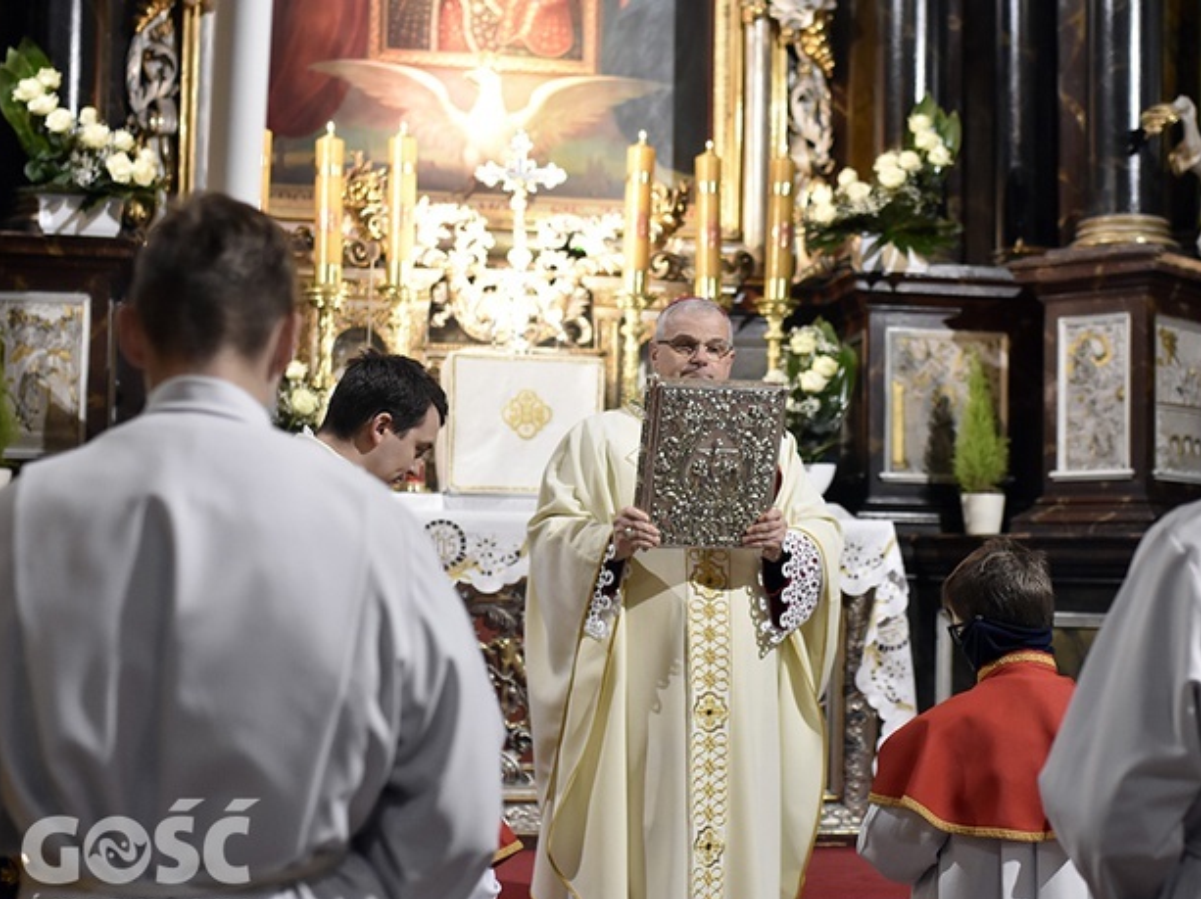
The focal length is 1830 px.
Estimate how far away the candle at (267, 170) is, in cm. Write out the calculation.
Endpoints: (269, 129), (264, 211)
Real size ~ 34.4 cm
Size in pixels = sqrt((269 - 264)**2 + (211 - 129)**2) = 82 px
Depth = focal length * real size / size in pixels = 1830 * 34.4 / 82 = 767.7 cm
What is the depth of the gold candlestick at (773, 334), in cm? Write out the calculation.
Endpoints: (768, 295), (768, 375)
Real size ~ 32.5 cm
Size in pixels = 375 - 295 = 80 px
Depth = focal length * real size / size in pixels = 1830 * 32.5 / 80 = 743.4 cm
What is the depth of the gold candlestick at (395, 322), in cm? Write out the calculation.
Endpoints: (397, 282), (399, 354)
Real size ~ 28.6 cm
Size in pixels = sqrt((399 - 397)**2 + (354 - 282)**2) = 72 px
Depth = focal length * real size / size in pixels = 1830 * 28.6 / 72 = 726.9 cm
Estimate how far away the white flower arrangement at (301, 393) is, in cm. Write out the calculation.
Endpoints: (306, 364), (282, 428)
Real size ~ 26.5 cm
Size in pixels = sqrt((306 - 282)**2 + (428 - 364)**2) = 68 px
Depth = focal length * real size / size in pixels = 1830 * 26.5 / 68 = 713.2 cm
